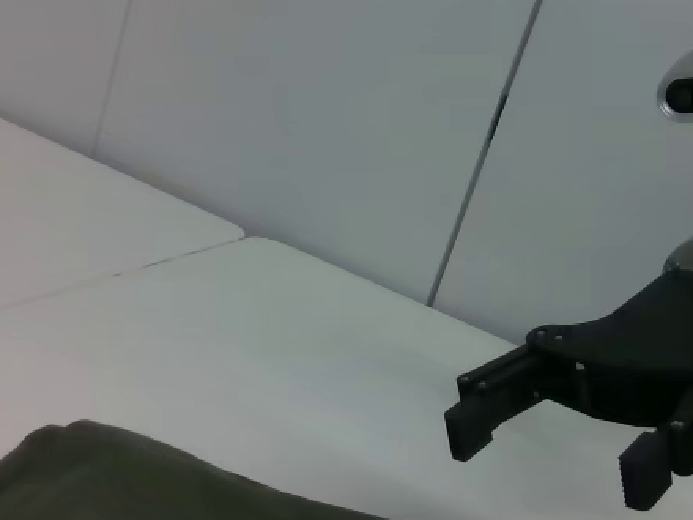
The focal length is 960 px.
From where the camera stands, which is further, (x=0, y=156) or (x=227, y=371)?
(x=0, y=156)

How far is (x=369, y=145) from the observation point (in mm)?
892

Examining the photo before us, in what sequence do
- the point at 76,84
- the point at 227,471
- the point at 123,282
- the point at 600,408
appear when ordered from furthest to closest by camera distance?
the point at 76,84 → the point at 123,282 → the point at 227,471 → the point at 600,408

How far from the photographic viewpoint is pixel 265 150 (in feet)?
3.047

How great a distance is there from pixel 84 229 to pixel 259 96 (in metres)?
0.228

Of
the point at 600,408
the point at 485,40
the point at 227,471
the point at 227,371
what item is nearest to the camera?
the point at 600,408

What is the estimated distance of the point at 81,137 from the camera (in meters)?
0.998

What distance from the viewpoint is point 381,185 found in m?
0.894

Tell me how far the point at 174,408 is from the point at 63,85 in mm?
545

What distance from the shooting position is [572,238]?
843 millimetres

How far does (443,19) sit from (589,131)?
163mm

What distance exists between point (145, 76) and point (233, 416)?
1.625ft

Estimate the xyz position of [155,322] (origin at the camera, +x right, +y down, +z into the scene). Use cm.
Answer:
(-13.0, 4.2, 66.1)

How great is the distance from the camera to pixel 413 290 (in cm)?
90.1

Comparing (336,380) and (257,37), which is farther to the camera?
(257,37)

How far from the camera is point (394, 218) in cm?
89.6

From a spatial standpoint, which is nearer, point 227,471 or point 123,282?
point 227,471

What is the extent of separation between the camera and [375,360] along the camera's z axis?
28.37 inches

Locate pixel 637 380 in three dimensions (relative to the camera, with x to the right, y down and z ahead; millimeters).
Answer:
(114, 47, 376)

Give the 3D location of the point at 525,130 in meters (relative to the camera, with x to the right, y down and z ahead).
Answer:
(0.158, -0.115, 0.839)

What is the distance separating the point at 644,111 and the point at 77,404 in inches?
20.58

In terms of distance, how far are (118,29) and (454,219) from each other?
386 mm

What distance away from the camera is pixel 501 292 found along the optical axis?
874 millimetres
